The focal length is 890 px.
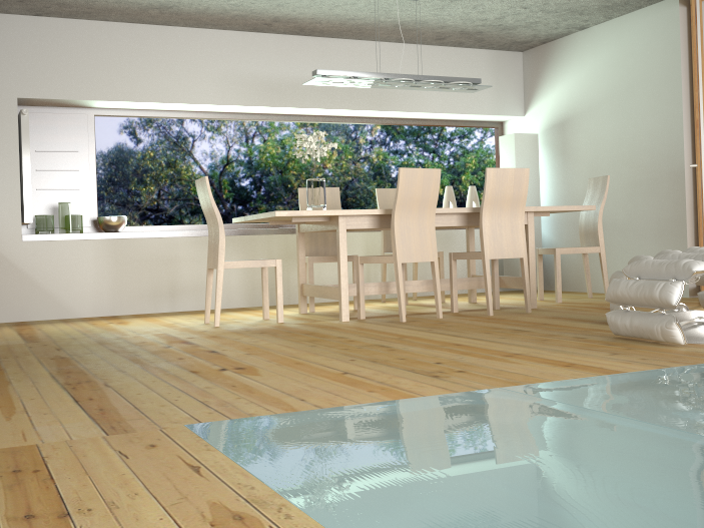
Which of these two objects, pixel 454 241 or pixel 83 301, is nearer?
pixel 83 301

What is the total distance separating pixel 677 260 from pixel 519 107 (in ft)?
16.9

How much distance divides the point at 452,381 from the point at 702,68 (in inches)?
161

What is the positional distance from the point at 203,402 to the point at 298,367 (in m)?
0.84

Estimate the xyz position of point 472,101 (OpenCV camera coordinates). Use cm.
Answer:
(120, -163, 883)

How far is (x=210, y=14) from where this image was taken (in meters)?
7.27

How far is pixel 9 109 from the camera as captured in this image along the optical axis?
710cm

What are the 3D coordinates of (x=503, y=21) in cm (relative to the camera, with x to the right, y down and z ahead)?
(134, -214, 778)

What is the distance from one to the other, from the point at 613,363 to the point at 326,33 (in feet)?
17.2

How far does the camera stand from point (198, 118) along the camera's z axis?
8.15 metres

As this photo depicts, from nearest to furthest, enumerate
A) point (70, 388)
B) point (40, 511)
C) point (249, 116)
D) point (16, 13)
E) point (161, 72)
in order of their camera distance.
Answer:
1. point (40, 511)
2. point (70, 388)
3. point (16, 13)
4. point (161, 72)
5. point (249, 116)

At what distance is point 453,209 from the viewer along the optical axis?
245 inches

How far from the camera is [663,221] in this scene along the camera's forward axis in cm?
735

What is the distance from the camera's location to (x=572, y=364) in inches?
142

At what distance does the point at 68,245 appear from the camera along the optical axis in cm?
729

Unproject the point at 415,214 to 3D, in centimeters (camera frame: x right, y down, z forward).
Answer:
(43, -33, 597)

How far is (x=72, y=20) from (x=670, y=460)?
6539 millimetres

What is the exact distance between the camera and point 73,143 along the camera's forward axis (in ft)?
25.1

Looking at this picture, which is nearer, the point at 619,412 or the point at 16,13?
the point at 619,412

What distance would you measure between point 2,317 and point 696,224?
18.4ft

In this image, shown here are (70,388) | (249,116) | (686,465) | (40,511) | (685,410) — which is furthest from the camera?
(249,116)

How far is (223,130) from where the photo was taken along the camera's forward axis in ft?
27.1

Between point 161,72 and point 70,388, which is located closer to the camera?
point 70,388
